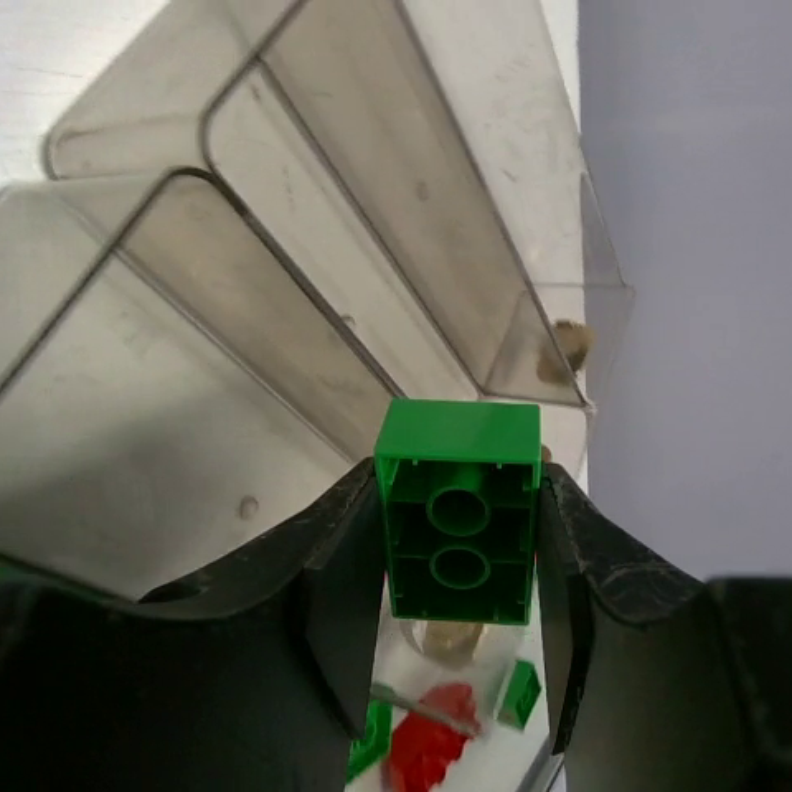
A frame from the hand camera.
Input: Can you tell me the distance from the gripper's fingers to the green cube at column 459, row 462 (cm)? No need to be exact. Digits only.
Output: 2
